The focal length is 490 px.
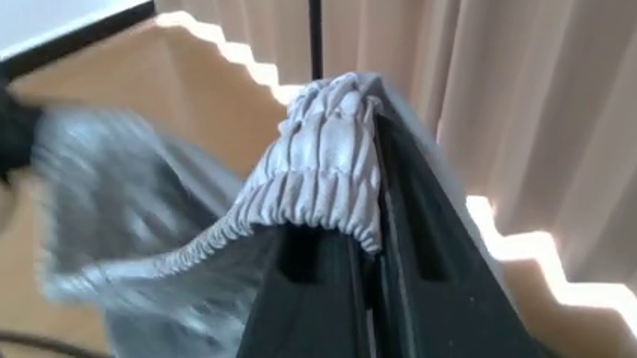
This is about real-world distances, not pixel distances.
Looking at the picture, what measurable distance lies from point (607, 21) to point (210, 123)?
102.8 centimetres

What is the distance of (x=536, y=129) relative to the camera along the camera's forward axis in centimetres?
88.5

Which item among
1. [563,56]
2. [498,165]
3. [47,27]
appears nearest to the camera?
[563,56]

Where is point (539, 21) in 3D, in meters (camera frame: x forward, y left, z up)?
(0.758, -0.351, 0.248)

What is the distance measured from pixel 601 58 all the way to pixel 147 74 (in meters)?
1.311

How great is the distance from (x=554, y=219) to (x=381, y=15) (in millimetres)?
535

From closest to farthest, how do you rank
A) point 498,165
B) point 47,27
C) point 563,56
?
point 563,56
point 498,165
point 47,27

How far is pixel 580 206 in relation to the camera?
92.5 centimetres

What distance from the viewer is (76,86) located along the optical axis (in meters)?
1.571

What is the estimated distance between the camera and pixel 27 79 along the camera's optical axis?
164.9 centimetres

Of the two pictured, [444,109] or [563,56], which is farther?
[444,109]

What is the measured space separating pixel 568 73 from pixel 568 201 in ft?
0.906

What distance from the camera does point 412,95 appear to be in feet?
3.484

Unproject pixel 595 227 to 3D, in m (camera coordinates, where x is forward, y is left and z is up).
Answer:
(0.935, -0.531, -0.092)

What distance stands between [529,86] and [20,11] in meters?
1.750

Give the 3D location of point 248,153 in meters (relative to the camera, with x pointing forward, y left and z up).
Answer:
(1.334, 0.186, 0.070)

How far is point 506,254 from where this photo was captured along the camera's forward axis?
107.6cm

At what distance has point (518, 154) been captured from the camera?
959mm

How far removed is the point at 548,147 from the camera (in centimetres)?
88.6

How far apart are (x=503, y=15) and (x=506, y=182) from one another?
364 mm

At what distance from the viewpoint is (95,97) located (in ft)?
5.019

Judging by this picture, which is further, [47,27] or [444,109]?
[47,27]

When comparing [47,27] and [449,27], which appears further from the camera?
[47,27]
